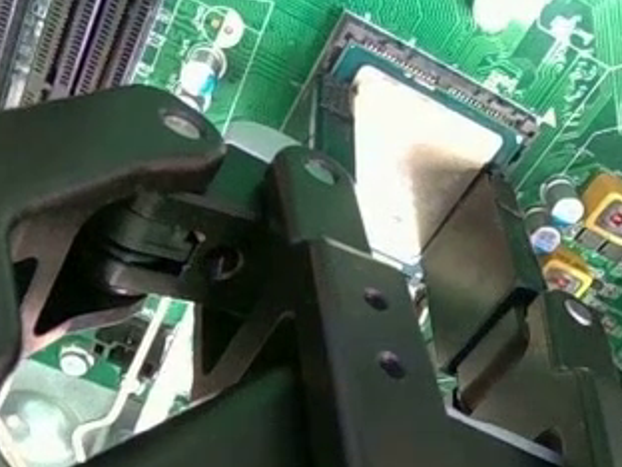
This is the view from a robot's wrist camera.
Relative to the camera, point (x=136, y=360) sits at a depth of 6.9 inches.
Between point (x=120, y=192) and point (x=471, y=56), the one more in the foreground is point (x=120, y=192).
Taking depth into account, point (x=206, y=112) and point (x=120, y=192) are 2.3 inches apart.
